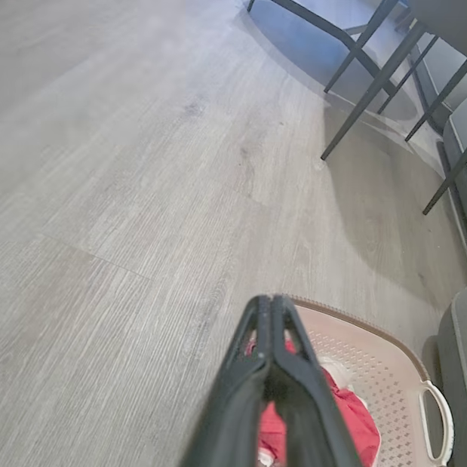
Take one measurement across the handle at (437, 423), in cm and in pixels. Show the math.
True size ≈ 10.4 cm
Endpoints: (431, 382), (444, 464)
Size in the image = √((444 - 431)² + (464 - 382)²) = 83 px
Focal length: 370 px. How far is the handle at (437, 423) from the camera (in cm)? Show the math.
Distance = focal length · true size / size in the image = 370 · 10.4 / 83 = 46.4 cm
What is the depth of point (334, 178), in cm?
105.8
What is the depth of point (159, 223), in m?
0.678
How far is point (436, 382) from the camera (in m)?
0.745
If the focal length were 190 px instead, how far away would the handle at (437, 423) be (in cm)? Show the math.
Distance = focal length · true size / size in the image = 190 · 10.4 / 83 = 23.8 cm
